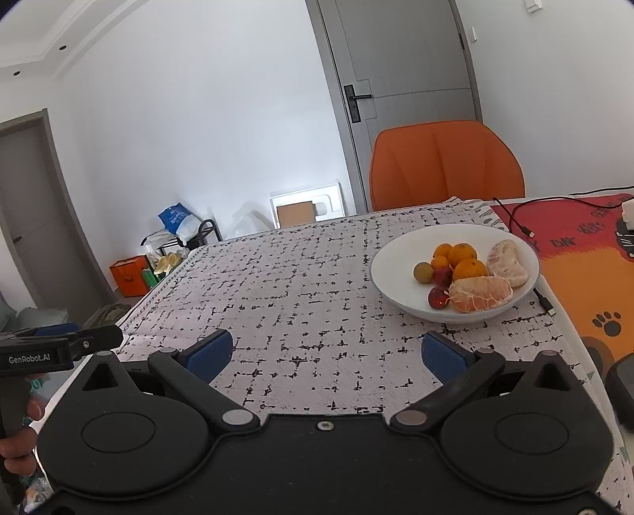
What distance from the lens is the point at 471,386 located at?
66mm

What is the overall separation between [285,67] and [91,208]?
2.16m

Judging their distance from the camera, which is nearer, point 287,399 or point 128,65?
point 287,399

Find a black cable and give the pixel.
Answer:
[525, 229]

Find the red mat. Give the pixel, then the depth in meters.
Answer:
[574, 237], 0.360 meters

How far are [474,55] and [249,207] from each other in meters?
1.76

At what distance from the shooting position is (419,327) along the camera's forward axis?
0.966 ft

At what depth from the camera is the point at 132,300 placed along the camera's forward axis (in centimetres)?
222.6

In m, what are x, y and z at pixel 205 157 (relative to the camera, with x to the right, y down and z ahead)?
(-0.823, -0.717, 1.821)

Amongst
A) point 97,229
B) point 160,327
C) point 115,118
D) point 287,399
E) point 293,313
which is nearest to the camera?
point 287,399

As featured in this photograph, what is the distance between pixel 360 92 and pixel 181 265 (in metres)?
1.43

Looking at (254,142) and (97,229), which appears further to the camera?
(97,229)

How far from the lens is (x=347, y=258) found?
45.5cm

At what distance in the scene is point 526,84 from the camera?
2.783 feet

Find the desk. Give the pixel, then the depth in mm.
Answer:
(297, 300), 394 mm

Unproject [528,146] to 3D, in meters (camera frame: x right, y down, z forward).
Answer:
(0.903, -0.514, 1.023)

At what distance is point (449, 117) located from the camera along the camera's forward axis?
1497 millimetres

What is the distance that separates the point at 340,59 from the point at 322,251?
1483 mm

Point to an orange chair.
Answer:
(445,162)

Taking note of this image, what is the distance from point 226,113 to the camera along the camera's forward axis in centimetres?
166.5

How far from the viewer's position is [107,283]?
2249 mm

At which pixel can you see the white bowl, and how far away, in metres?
[400,253], 0.389 metres
